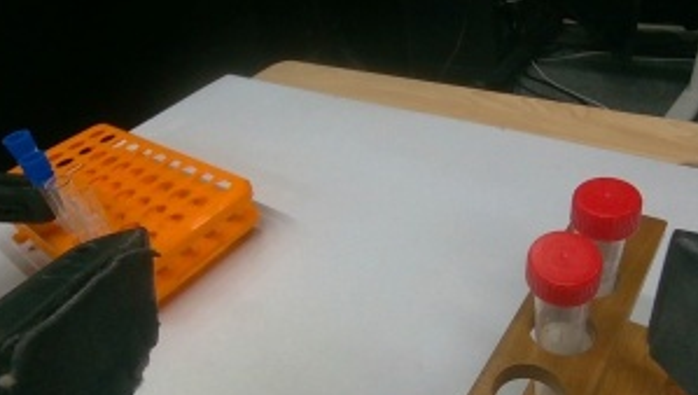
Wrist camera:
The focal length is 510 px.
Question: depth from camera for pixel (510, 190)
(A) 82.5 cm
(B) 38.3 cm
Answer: B

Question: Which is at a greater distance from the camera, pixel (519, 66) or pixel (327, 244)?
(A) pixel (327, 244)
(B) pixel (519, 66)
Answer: B

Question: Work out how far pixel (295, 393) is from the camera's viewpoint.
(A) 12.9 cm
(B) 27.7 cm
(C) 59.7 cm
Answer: B

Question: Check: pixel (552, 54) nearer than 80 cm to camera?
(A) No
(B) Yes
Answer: A

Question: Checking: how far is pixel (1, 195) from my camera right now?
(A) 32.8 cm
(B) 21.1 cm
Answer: A

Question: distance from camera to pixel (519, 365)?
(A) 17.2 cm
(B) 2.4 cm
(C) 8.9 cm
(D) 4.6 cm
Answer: A

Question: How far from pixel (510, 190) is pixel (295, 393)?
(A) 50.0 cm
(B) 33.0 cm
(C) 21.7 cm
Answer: C

